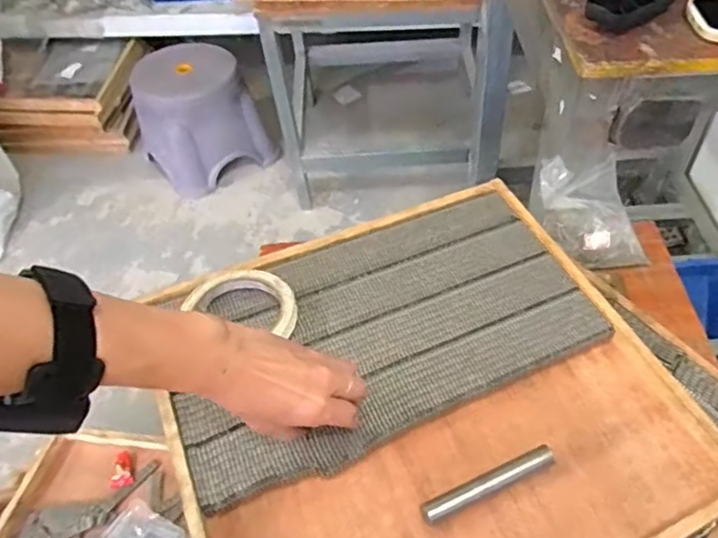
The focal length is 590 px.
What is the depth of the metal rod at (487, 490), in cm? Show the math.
Endpoints: (422, 518), (553, 453)
Physical size: about 11.3 cm
Size in pixels = sqrt((553 - 422)^2 + (518 - 453)^2) = 146 px
Depth = focal length * physical size / size in pixels = 590 * 11.3 / 146 = 45.7 cm
